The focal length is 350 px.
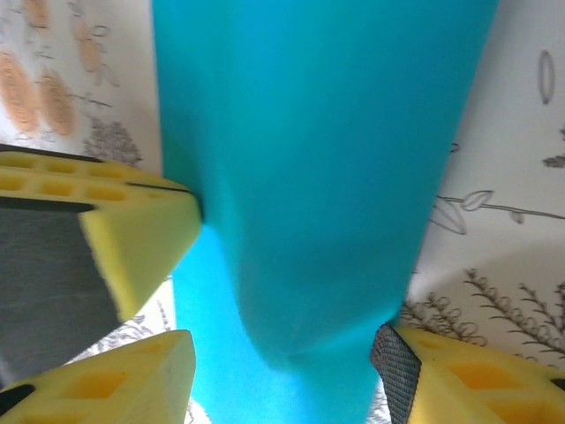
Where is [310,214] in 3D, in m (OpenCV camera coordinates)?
(0.006, 0.001, 0.089)

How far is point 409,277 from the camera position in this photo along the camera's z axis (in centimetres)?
8.5

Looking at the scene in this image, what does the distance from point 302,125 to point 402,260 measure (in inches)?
1.59

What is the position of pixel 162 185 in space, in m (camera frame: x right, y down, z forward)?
(-0.041, -0.009, 0.115)

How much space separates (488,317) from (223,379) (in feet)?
0.376

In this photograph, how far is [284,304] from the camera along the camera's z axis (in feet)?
0.346

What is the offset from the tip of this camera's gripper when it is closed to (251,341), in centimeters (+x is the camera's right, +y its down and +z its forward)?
(-1.4, 1.2, 3.4)

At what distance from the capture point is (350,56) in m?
0.070

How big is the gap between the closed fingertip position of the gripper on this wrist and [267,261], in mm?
24

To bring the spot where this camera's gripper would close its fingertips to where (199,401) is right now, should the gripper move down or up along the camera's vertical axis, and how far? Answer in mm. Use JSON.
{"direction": "down", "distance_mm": 60}

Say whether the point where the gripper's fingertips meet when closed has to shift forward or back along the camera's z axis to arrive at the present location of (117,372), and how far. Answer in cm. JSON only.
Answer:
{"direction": "back", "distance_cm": 2.4}

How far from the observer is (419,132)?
7.1cm

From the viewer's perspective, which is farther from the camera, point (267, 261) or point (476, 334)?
point (267, 261)

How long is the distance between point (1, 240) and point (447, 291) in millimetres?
102

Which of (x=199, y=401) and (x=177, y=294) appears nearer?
(x=177, y=294)

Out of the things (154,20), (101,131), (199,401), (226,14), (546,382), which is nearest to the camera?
(546,382)

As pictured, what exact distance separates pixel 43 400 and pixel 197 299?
8.4 centimetres

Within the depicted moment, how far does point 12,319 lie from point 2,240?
0.021 metres

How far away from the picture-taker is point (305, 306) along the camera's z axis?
3.99 inches

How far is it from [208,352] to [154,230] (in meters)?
0.076

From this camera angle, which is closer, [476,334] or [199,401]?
[476,334]

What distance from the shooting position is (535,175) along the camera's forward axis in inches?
2.51

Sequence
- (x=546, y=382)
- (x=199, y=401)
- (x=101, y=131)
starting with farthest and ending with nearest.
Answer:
(x=199, y=401)
(x=101, y=131)
(x=546, y=382)

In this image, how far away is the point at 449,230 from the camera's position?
0.250 feet

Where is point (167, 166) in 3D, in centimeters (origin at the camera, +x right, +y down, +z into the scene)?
(-4.3, -1.6, 12.5)

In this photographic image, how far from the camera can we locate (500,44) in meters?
0.060

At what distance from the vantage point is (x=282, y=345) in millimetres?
114
